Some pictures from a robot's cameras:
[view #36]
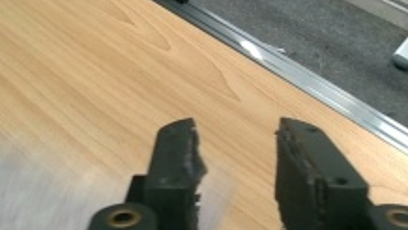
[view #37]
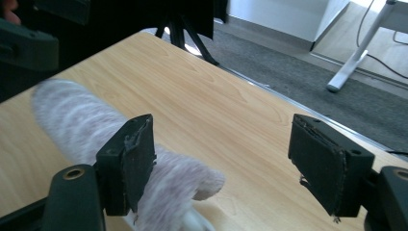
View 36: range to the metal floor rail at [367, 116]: 1158 millimeters
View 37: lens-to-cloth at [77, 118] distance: 130 millimeters
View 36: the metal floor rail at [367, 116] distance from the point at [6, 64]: 1023 millimeters
